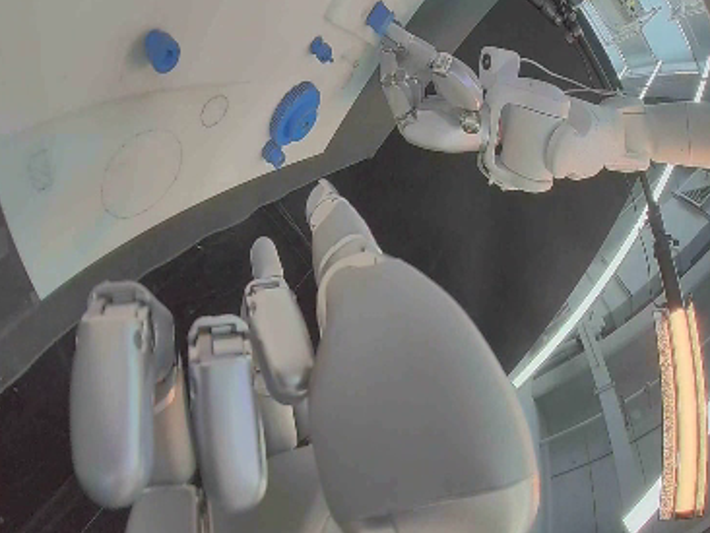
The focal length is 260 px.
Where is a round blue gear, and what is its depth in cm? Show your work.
Pixel: (295, 115)
Edges: (276, 142), (315, 89)
Size in pixels = sqrt((315 - 276)^2 + (142 - 89)^2) = 66 px
Actual size: about 5.8 cm
Distance from the camera = focal length * actual size / size in pixels = 260 * 5.8 / 66 = 22.8 cm
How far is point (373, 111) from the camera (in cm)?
45.4
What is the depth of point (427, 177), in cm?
80.3
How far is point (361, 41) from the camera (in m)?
0.238
